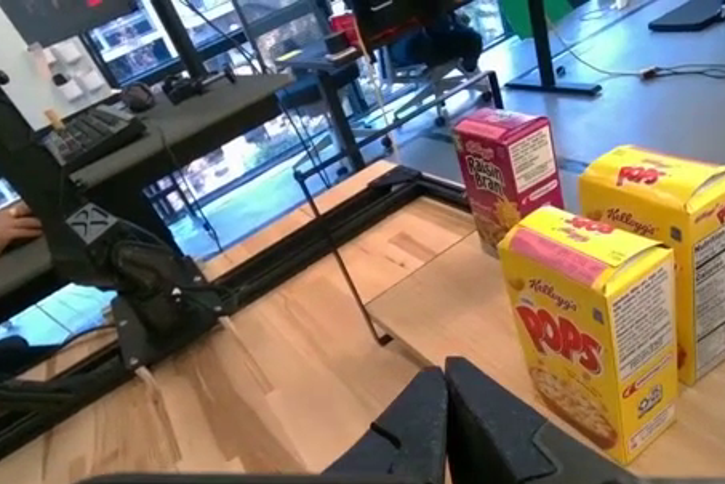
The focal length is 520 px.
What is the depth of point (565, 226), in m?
0.252
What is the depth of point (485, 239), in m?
0.467
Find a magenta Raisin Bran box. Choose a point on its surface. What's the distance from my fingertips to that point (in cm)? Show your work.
Where the fingertips would meet: at (444, 379), depth ≈ 10.9 cm
Magenta Raisin Bran box: at (503, 138), depth ≈ 37.1 cm
Forward = object depth - fingertip depth = 37.1 - 10.9 = 26.2 cm
Right of the fingertips ≈ 6.8 cm
Down from the fingertips ≈ -12.7 cm
Total distance = sqrt(forward^2 + right^2 + down^2) = sqrt(26.2^2 + 6.8^2 + (-12.7)^2) = 29.9 cm
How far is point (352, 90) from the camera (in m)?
3.369
